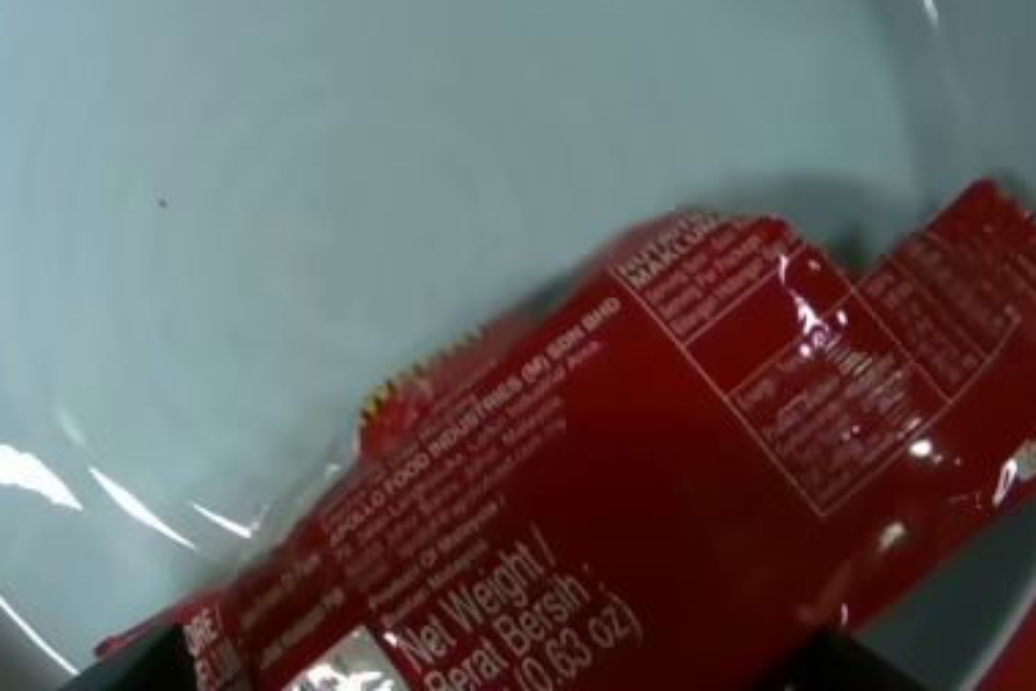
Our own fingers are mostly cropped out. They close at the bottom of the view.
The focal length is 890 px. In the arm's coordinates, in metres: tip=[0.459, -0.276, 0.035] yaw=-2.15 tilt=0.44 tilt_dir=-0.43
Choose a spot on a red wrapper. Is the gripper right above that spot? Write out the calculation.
Red wrapper: at (668, 479)
Spot straight below the gripper: (493, 666)
Gap right in the image: about 0.018 m
Gap up in the image: about 0.020 m
Image right, in the arm's axes = (cos(yaw), sin(yaw)) = (cos(-2.15), sin(-2.15)) = (-0.547, -0.837)
Image up, in the arm's axes = (-sin(yaw), cos(yaw)) = (0.837, -0.547)
Move = gap right * image right + gap up * image up = 0.018 * (-0.547, -0.837) + 0.020 * (0.837, -0.547) = (0.007, -0.026) m
Goal = tip + move = (0.459, -0.276) + (0.007, -0.026) = (0.466, -0.302) m
Distance to move = sqrt(0.007^2 + (-0.026)^2) = 0.027 m
Lined up (within 0.02 m)? 0.027 >= 0.02, so no
